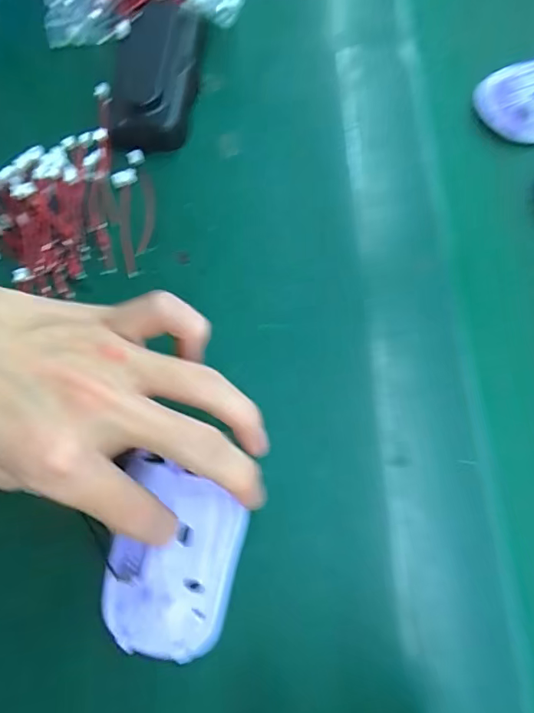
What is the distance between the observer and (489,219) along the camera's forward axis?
11.37 inches

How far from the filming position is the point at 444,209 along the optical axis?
0.289 metres

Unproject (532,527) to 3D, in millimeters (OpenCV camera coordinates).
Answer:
(149, 95, 268)

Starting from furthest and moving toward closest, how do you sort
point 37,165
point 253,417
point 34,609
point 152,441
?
point 37,165 > point 34,609 > point 253,417 > point 152,441

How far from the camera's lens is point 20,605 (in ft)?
0.808

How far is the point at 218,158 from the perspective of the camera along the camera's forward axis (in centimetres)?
28.6

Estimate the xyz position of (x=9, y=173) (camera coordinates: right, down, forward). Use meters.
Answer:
(-0.160, -0.114, 0.281)

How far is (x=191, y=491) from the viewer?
23.1 centimetres

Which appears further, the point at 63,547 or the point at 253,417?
the point at 63,547

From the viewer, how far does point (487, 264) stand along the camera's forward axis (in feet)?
0.951

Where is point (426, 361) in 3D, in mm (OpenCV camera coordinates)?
(104, 2, 301)

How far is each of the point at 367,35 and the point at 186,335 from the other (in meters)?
0.257

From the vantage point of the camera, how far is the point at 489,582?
0.900 ft

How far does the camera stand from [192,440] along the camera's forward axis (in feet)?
0.593

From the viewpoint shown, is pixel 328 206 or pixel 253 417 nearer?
pixel 253 417

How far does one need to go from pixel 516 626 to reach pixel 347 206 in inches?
9.90

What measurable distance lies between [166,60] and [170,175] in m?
0.075

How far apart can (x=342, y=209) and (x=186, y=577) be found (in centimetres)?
22.0

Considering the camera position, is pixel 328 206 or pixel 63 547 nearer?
pixel 63 547

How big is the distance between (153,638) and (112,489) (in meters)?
0.090

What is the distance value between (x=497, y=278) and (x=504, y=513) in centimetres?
14.0

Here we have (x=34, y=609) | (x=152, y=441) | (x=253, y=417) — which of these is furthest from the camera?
(x=34, y=609)

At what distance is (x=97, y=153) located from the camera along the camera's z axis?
0.933 feet
